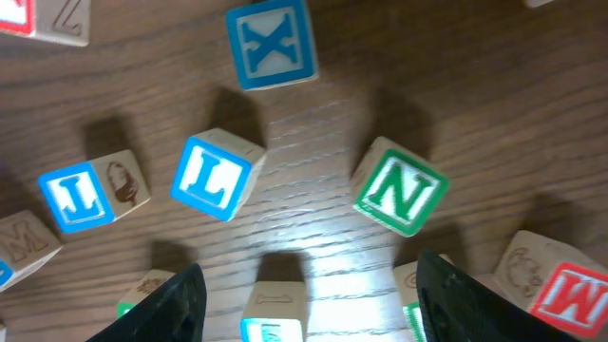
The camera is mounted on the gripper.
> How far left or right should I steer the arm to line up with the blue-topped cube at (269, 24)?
1.2 centimeters left.
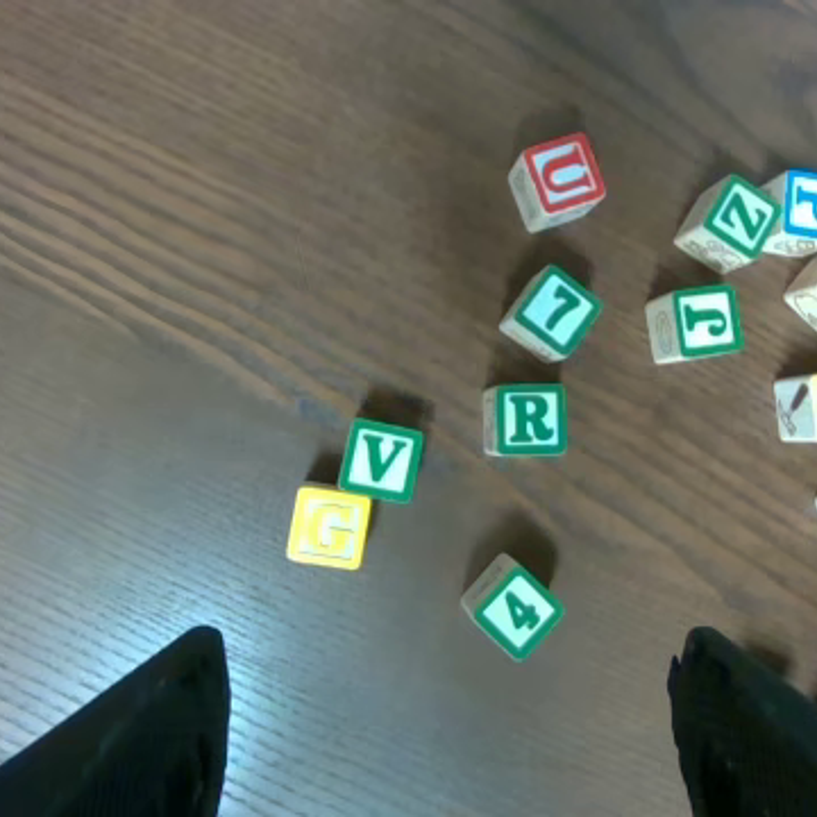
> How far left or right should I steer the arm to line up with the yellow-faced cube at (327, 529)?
4.7 centimeters left.
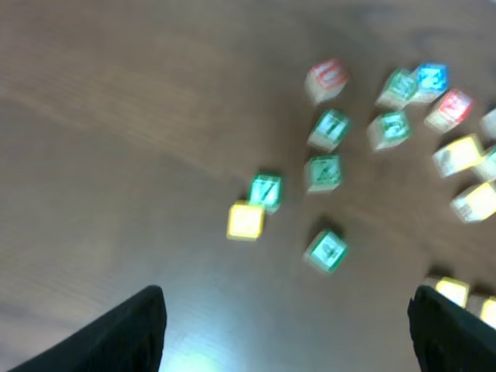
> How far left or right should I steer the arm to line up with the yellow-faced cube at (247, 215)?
3.7 centimeters left.
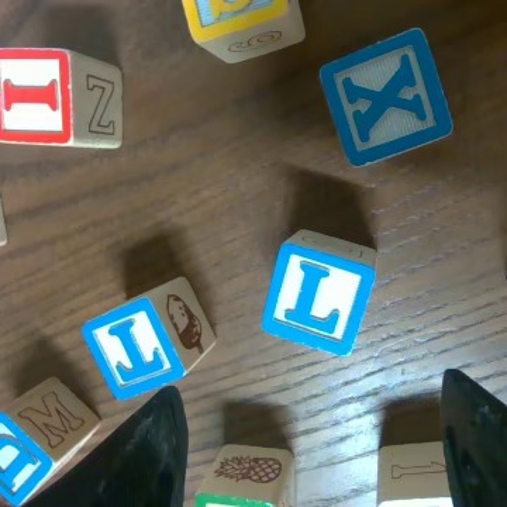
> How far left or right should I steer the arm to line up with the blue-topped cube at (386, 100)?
2.4 centimeters right.
